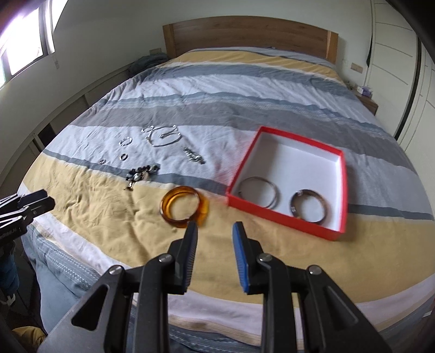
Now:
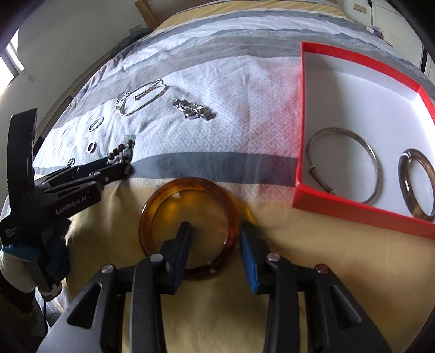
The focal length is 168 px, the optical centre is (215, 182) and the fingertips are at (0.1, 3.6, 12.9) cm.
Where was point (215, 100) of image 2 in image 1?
[206, 154]
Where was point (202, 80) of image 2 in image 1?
[201, 139]
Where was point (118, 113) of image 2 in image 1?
[147, 142]
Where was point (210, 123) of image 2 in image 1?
[201, 166]
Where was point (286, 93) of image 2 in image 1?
[241, 157]
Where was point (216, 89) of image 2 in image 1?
[207, 148]
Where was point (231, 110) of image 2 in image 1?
[213, 161]
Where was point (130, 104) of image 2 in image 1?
[155, 138]
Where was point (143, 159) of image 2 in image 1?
[165, 174]
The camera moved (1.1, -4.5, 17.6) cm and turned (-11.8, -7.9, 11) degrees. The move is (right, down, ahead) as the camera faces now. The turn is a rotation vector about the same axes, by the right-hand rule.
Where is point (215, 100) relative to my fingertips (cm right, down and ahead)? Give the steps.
Match in image 1: (206, 154)
Lens distortion: too large to triangulate
Depth ≈ 16.4 cm
Right of the camera ≈ 0.0 cm
Down from the camera ≈ -8.9 cm
From the fingertips = (right, down, depth) − fingertips = (0.0, -8.9, 16.4) − (0.1, 3.6, 12.9) = (-0.1, -12.5, 3.5) cm
Between the fingers? no
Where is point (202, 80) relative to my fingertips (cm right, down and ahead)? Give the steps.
Match in image 1: (201, 139)
Lens distortion: too large to triangulate
Depth ≈ 19.4 cm
Right of the camera ≈ -1.7 cm
Down from the camera ≈ -13.7 cm
From the fingertips = (right, down, depth) − fingertips = (-1.7, -13.7, 19.4) − (0.1, 3.6, 12.9) = (-1.8, -17.3, 6.5) cm
Between the fingers? no
